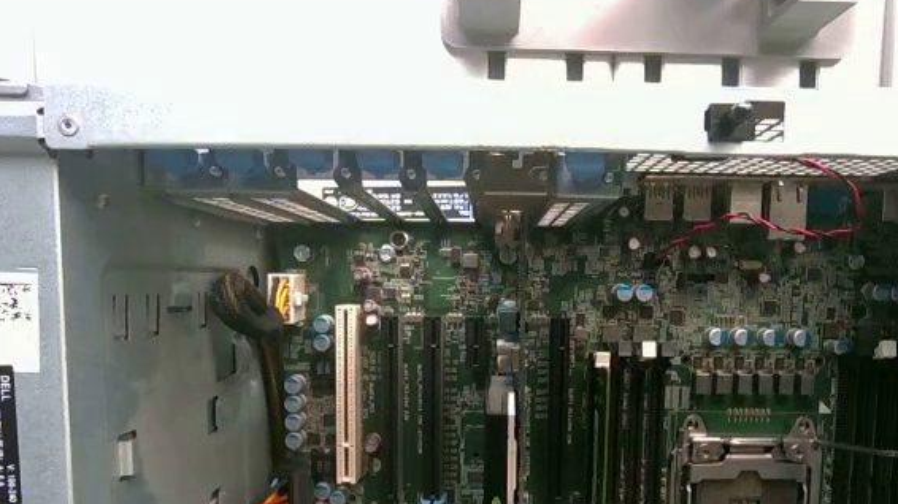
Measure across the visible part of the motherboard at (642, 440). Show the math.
Real size: about 27.3 cm
Edges: (314, 476), (860, 417)
Size in pixels = sqrt((860 - 314)^2 + (476 - 417)^2) = 549 px
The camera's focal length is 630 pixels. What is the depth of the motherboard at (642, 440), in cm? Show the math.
Distance = focal length * real size / size in pixels = 630 * 27.3 / 549 = 31.3 cm
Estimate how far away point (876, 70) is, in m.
0.318
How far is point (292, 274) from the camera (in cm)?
28.7
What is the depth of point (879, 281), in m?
0.305
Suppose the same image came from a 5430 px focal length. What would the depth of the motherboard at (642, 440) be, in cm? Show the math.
Distance = focal length * real size / size in pixels = 5430 * 27.3 / 549 = 270.0 cm
